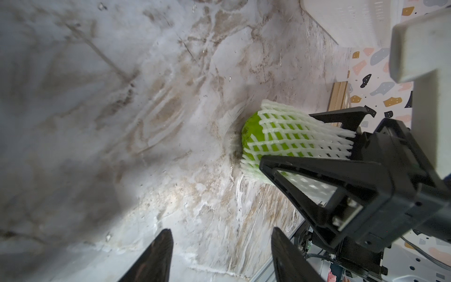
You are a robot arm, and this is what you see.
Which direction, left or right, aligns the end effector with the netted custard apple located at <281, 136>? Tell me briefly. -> The netted custard apple located at <281, 136>? right.
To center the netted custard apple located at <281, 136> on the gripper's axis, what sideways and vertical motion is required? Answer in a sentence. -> Move 0.054 metres right and 0.029 metres up.
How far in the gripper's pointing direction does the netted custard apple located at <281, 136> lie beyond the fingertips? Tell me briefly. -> 0.073 metres along the approach axis.
